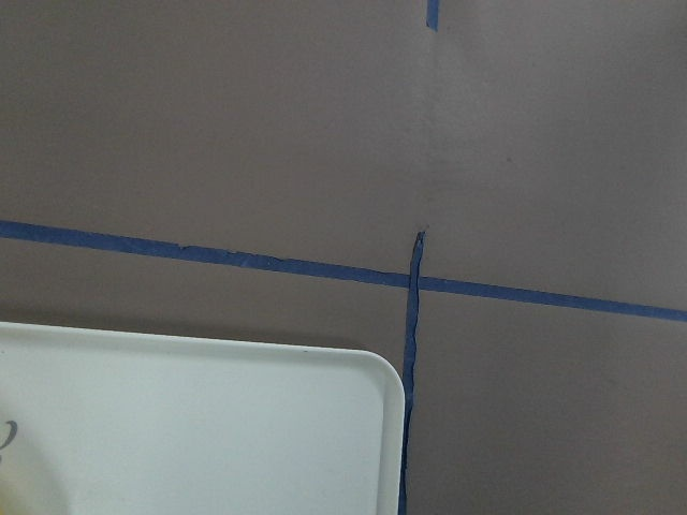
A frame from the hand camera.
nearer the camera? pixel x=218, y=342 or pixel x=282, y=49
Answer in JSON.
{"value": "pixel x=218, y=342"}
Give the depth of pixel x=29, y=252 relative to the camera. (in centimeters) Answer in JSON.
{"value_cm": 29.3}
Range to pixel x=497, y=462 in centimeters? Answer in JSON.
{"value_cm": 37.5}
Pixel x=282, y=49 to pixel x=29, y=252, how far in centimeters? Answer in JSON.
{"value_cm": 21.4}
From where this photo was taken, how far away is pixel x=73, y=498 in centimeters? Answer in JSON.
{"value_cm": 28.4}
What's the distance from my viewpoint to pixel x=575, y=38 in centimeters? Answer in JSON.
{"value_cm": 45.0}
